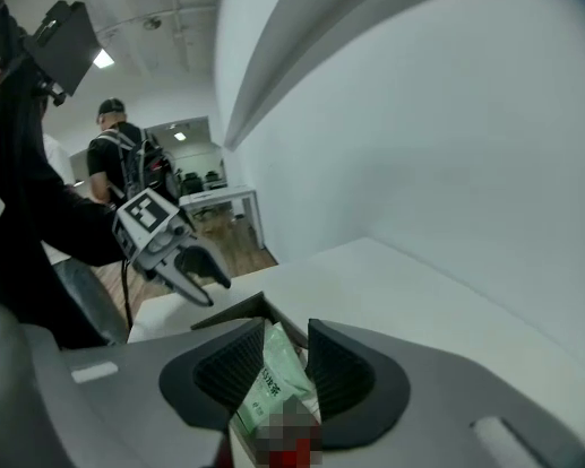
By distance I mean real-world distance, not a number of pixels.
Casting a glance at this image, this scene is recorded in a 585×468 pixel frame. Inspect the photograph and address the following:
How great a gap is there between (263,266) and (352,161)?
1.483 metres

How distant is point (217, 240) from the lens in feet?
8.187

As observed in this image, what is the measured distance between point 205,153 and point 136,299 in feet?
10.762

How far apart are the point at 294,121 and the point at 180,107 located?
289.5 centimetres

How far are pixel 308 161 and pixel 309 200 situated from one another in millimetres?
179

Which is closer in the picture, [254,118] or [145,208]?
[145,208]

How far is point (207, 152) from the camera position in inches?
134.94

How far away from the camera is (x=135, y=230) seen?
177 mm

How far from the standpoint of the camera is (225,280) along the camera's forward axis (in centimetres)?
26.8

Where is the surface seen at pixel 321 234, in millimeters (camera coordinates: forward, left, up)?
(756, -131, -2)

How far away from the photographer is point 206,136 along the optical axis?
3.265 metres

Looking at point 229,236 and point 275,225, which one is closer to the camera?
point 275,225

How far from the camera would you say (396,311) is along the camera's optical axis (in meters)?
0.238

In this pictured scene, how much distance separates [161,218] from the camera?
212mm

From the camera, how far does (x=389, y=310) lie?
0.796 ft

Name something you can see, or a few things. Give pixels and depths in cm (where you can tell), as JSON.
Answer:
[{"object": "backpack", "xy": [156, 169]}, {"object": "green packet", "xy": [273, 386], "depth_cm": 14.4}, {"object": "red packet", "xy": [286, 465]}]

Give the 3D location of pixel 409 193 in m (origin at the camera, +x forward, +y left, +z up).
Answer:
(0.338, -0.260, 0.089)

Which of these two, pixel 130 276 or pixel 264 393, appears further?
pixel 130 276
